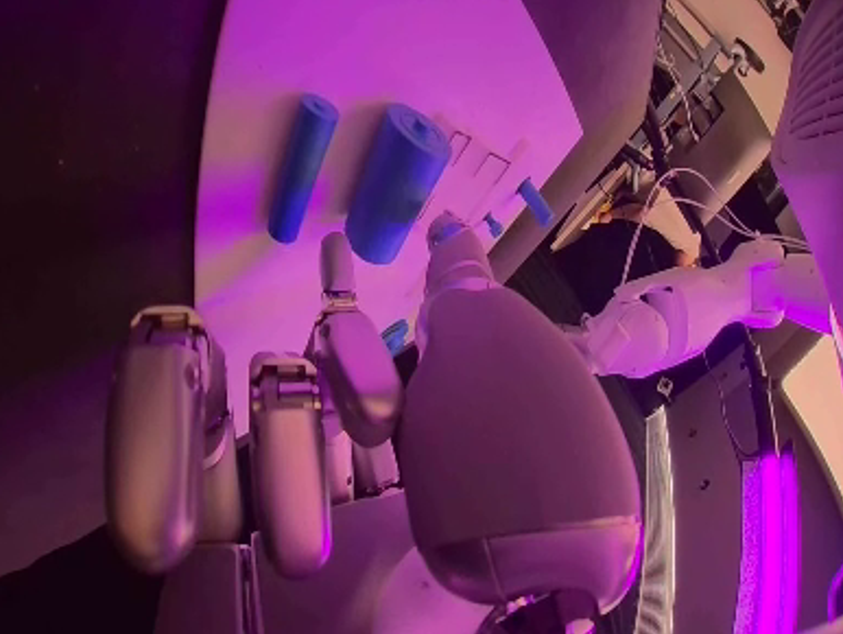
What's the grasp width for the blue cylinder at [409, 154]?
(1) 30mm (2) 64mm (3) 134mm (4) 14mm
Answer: (1) 30mm
